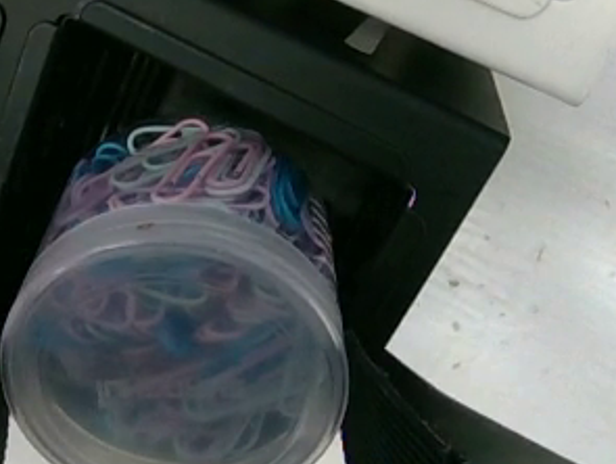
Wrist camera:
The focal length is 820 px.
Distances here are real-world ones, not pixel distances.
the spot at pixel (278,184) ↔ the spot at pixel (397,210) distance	0.023 metres
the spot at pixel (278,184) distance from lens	0.149 metres
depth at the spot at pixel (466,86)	0.164 metres
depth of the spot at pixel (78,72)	0.169 metres
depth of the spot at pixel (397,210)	0.157 metres
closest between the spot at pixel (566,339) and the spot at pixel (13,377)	The spot at pixel (13,377)
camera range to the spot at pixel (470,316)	0.299 metres
